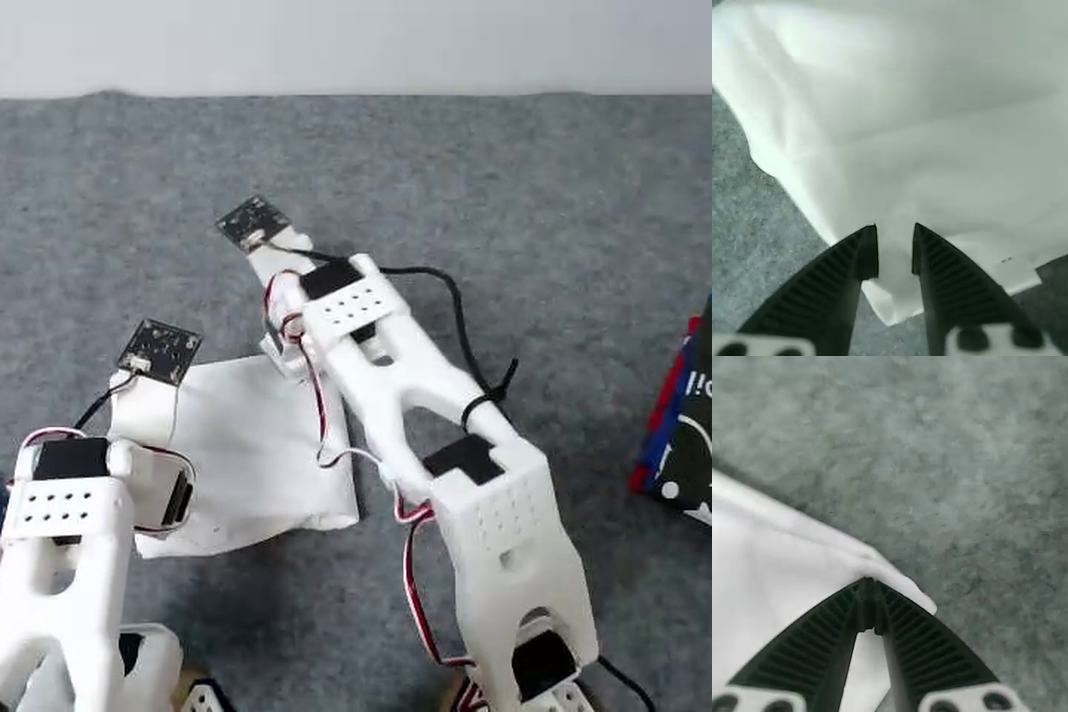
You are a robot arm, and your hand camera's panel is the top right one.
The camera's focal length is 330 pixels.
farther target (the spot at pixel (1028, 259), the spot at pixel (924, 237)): the spot at pixel (1028, 259)
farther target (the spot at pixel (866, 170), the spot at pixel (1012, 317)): the spot at pixel (866, 170)
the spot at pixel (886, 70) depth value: 13.5 cm
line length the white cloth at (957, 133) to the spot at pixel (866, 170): 4.2 cm
